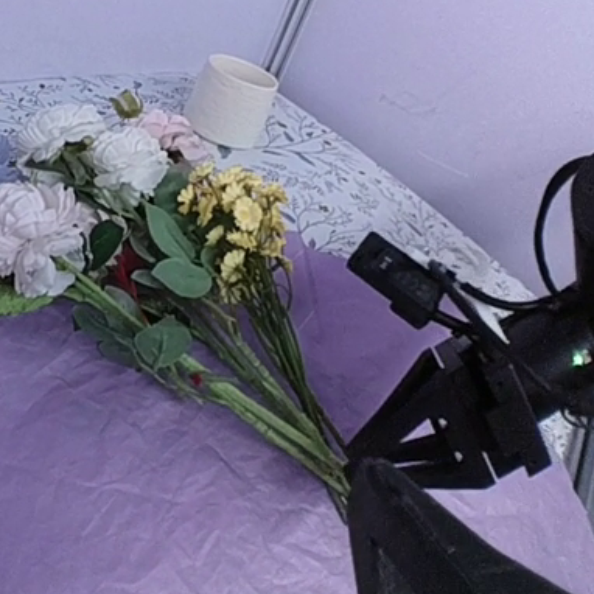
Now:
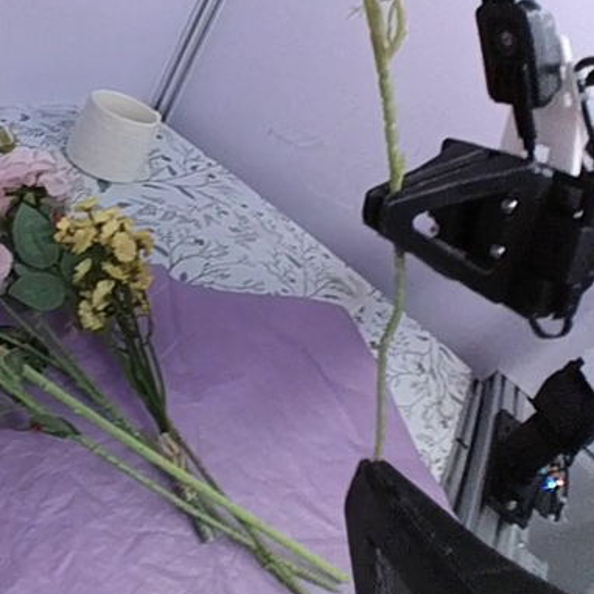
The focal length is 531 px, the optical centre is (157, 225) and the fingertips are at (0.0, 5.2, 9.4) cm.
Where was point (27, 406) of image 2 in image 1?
[168, 378]
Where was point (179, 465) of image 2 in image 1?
[321, 443]
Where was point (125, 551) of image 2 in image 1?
[269, 530]
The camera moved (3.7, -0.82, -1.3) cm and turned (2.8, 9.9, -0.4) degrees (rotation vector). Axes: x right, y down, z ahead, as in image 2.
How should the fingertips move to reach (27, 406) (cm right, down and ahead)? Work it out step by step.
Same point in image 1: (168, 378)
Lens distortion: too large to triangulate
Estimated depth ≈ 31.3 cm
Right of the camera ≈ -8.1 cm
Down from the camera ≈ 11.4 cm
From the fingertips = (right, down, depth) − fingertips = (-8.1, 11.4, 31.3) − (0.0, 5.2, 9.4) = (-8.1, 6.2, 21.9) cm
Between the fingers? no
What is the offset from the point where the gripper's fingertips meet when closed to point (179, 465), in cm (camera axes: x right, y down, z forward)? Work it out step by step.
Same point in image 1: (321, 443)
Lens distortion: too large to triangulate
Estimated depth ≈ 32.6 cm
Right of the camera ≈ 1.5 cm
Down from the camera ≈ 15.9 cm
From the fingertips = (right, down, depth) − fingertips = (1.5, 15.9, 32.6) − (0.0, 5.2, 9.4) = (1.5, 10.7, 23.2) cm
Between the fingers? no
